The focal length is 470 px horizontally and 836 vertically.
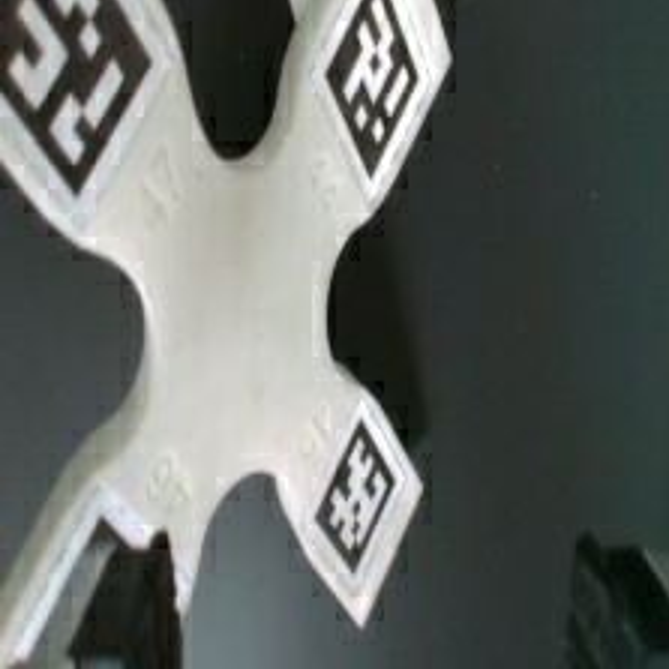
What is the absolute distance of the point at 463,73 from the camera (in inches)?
5.19

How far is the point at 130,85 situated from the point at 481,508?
124 mm

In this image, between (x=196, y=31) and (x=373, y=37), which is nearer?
(x=373, y=37)

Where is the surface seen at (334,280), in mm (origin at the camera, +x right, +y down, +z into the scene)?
(0, -9, 144)

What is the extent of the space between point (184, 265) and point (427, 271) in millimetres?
75

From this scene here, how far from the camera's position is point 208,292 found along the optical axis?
9.9 cm

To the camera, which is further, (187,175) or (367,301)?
(367,301)

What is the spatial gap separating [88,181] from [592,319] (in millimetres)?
136

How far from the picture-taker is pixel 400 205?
5.47 inches

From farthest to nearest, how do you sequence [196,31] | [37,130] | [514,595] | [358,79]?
1. [514,595]
2. [196,31]
3. [358,79]
4. [37,130]

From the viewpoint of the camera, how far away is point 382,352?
0.483 ft

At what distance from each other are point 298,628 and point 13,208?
11.8cm

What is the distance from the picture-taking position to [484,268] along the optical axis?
0.141 meters

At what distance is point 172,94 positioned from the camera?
0.088 metres

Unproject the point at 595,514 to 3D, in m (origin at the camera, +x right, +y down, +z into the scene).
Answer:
(0.085, 0.033, 0.155)

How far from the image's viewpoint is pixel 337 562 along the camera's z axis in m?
0.131

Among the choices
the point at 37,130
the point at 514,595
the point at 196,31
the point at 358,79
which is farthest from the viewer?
the point at 514,595

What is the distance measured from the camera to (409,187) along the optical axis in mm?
138

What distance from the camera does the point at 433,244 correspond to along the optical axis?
0.462ft

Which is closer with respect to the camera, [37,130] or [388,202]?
[37,130]

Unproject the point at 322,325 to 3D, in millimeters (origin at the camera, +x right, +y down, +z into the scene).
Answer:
(-3, -1, 115)

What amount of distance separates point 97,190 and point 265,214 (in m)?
0.032

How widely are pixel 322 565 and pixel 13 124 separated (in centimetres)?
8.9
